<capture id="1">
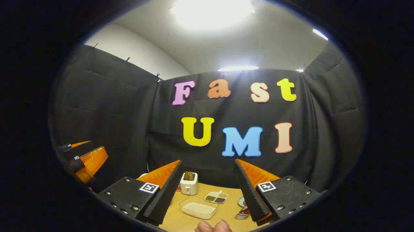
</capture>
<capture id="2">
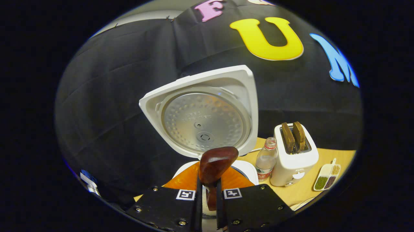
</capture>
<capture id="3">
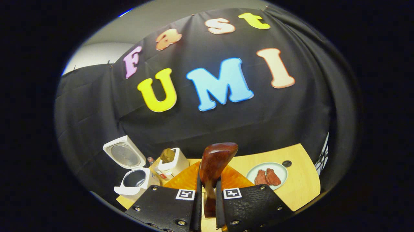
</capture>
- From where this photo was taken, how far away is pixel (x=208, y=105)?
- Close to 62.4cm.
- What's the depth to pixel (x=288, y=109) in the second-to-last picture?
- 37.6cm.
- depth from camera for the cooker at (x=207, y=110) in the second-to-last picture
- 18.8cm or so.
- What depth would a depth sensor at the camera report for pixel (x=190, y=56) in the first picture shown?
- 223.4cm or so.
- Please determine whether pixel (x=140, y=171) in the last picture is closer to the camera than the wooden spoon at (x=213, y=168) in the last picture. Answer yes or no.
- no
